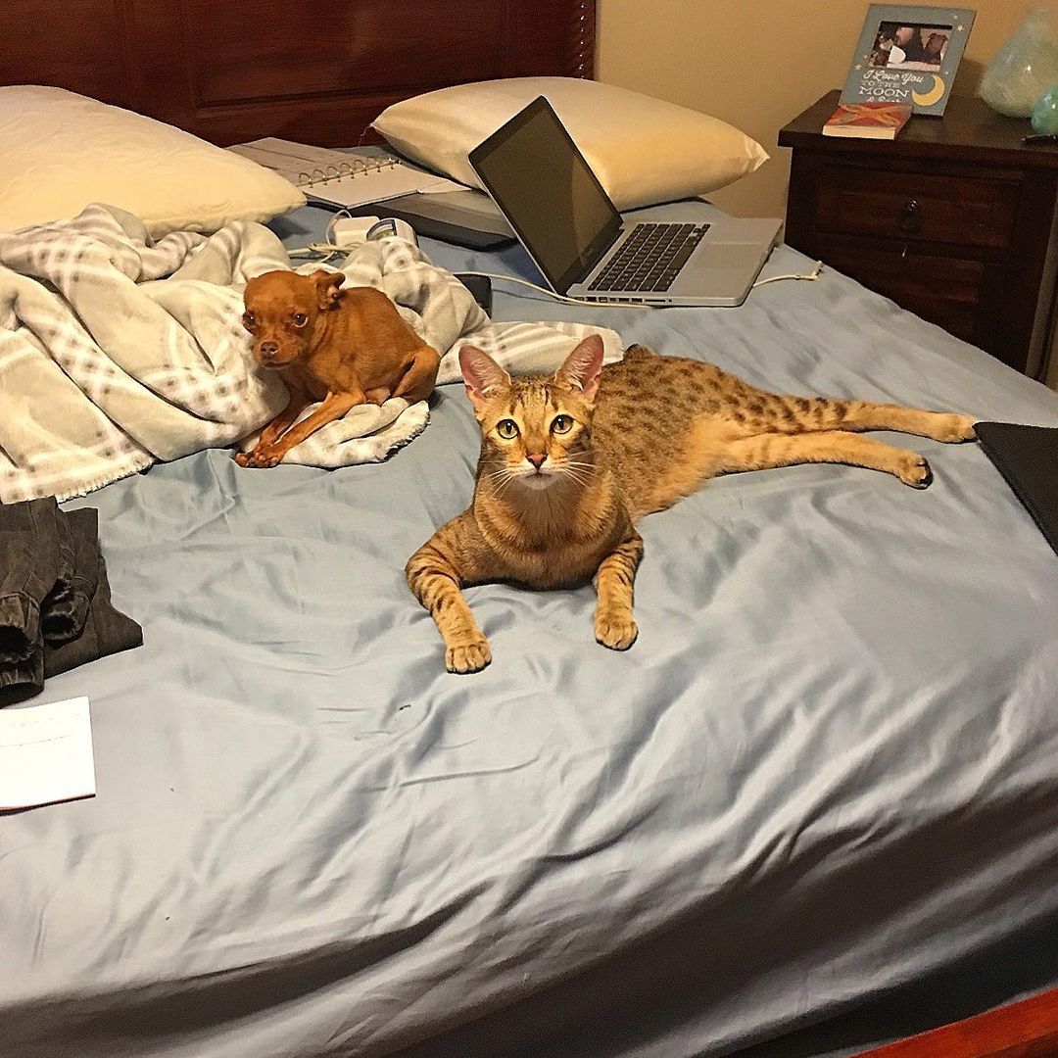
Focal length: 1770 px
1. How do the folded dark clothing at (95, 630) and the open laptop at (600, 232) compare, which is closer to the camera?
folded dark clothing
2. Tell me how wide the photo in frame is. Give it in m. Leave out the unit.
0.20
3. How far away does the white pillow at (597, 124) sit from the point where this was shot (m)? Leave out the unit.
2.52
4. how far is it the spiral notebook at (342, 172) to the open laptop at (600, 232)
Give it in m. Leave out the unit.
0.41
